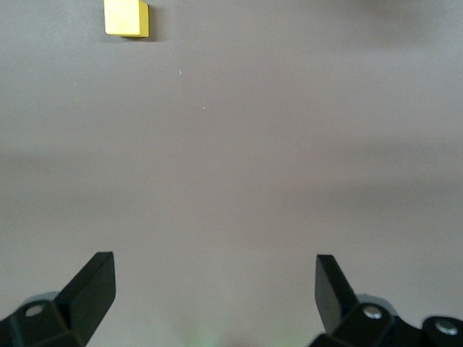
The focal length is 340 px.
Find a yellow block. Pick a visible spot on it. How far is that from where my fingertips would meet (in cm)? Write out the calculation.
Where the fingertips would meet: at (218, 263), depth ≈ 16.4 cm
Yellow block: at (126, 13), depth ≈ 47.9 cm
Ahead = object depth - fingertip depth = 47.9 - 16.4 = 31.5 cm
Right of the fingertips ≈ -15.1 cm
Down from the fingertips ≈ -23.5 cm
Total distance = √(ahead² + right² + down²) = √(31.5² + (-15.1)² + (-23.5)²) = 42.1 cm
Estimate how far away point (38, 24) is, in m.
0.53
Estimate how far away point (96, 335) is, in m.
0.66
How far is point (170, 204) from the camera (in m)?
0.59
